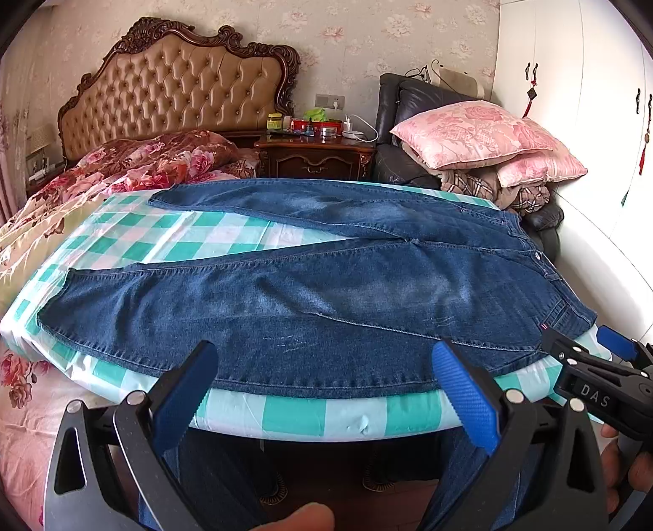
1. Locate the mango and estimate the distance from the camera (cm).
not in view
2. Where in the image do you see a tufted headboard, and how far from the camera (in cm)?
column 179, row 89, 121.1 centimetres
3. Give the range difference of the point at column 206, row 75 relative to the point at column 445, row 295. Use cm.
88.9 centimetres
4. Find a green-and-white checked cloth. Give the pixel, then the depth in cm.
column 302, row 414, 16.9 centimetres
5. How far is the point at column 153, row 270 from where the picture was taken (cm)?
26.8 centimetres
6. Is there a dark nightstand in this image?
yes
